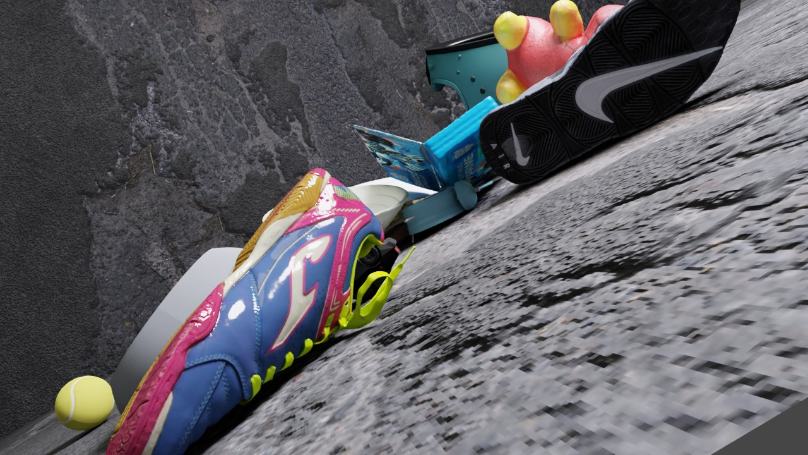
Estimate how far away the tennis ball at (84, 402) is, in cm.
72.2
